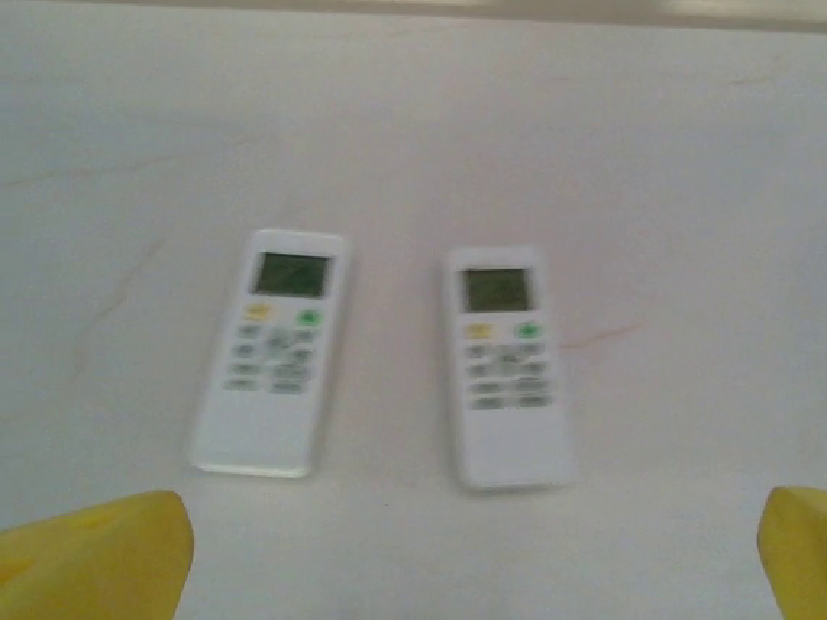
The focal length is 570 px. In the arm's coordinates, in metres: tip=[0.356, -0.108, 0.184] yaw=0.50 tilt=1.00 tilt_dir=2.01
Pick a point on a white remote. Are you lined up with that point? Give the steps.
White remote: at (262, 407)
Going straight down, the gripper lands at: (432, 600)
Error right in the image ≈ -0.080 m
Error up in the image ≈ 0.076 m
Image right, in the arm's axes = (cos(yaw), sin(yaw)) = (cos(0.50), sin(0.50)) = (0.878, 0.479)
Image up, in the arm's axes = (-sin(yaw), cos(yaw)) = (-0.479, 0.878)
Move = error right × image right + error up × image up = -0.080 × (0.878, 0.479) + 0.076 × (-0.479, 0.878) = (-0.107, 0.028) m
Goal = tip + move = (0.356, -0.108) + (-0.107, 0.028) = (0.249, -0.080) m
Distance to move = √((-0.107)² + 0.028²) = 0.111 m
Lined up (within 0.02 m)? 0.111 ≥ 0.02, so no
